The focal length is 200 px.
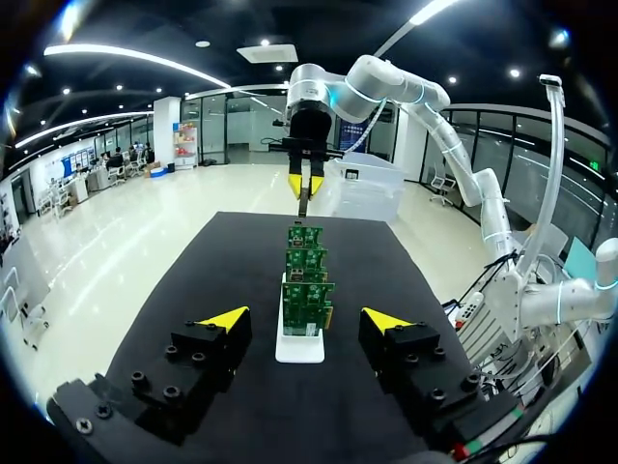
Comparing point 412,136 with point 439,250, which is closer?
point 439,250

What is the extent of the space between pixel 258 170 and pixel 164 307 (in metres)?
4.847

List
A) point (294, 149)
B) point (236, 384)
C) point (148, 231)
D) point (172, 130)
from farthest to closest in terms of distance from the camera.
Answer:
point (172, 130)
point (148, 231)
point (294, 149)
point (236, 384)

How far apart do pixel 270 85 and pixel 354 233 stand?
560.2 centimetres

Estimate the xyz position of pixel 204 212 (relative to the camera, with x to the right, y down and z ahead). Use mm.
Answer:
(-1486, -321, 2545)

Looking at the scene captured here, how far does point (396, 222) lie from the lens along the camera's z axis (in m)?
2.780

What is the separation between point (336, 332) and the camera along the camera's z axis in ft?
1.132

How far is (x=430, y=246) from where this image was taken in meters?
2.232

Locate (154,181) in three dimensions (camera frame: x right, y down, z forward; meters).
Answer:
(-4.068, -1.400, 3.978)

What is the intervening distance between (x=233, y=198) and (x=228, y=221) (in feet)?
8.472

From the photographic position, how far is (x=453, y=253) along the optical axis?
84.02 inches

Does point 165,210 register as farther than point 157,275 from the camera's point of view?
Yes

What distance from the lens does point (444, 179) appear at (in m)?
3.863

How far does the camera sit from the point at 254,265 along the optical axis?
0.500m

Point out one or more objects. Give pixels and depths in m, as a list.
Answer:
- slim dark optical module (303, 202): 0.343 m

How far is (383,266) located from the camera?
1.771 ft

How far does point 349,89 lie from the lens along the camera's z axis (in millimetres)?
388

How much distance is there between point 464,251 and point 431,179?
3.243 metres
